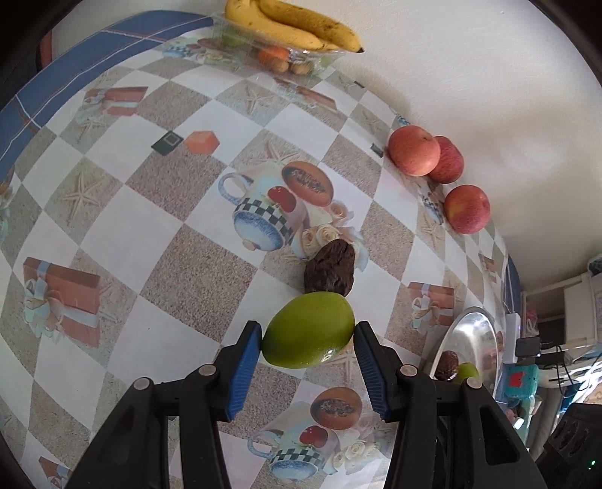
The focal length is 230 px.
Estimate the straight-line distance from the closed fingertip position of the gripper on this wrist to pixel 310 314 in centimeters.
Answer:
2.1

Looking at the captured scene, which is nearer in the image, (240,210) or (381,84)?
(240,210)

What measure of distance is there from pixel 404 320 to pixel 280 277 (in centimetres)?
14.1

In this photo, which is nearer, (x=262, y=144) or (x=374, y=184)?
(x=262, y=144)

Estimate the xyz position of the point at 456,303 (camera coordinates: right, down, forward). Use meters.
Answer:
(0.210, 0.053, 0.266)

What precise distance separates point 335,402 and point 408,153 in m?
0.29

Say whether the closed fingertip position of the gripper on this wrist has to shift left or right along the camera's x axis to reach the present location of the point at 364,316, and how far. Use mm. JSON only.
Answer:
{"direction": "right", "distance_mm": 55}

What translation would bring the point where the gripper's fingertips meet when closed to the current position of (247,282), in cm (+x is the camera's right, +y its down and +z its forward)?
(-4.2, -2.1, 3.6)

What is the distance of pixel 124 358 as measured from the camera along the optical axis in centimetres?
11.3

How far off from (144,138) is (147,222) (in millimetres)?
87

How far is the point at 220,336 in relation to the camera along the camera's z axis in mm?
148

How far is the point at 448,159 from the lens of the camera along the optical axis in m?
0.28

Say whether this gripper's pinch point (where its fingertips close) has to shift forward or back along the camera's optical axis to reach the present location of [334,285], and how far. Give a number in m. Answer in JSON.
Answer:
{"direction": "forward", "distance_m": 0.033}

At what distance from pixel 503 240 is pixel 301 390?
1.874 ft

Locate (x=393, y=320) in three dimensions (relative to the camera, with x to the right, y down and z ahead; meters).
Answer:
(0.090, 0.057, 0.218)

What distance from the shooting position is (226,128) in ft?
0.60

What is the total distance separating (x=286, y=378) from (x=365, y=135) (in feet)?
0.99

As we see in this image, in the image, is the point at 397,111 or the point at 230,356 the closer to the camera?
the point at 230,356

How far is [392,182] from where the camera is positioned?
0.26 meters

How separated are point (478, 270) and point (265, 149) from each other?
1.246ft

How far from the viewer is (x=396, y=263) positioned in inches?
9.17

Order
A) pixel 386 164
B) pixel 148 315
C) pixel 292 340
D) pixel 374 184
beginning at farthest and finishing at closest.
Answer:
pixel 386 164
pixel 374 184
pixel 148 315
pixel 292 340

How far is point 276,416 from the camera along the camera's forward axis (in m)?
0.15

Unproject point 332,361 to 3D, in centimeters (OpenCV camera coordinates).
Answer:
(2.3, 8.1, 18.0)

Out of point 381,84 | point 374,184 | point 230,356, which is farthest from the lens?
point 381,84

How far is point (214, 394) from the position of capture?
6.6 cm

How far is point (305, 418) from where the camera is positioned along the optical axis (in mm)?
157
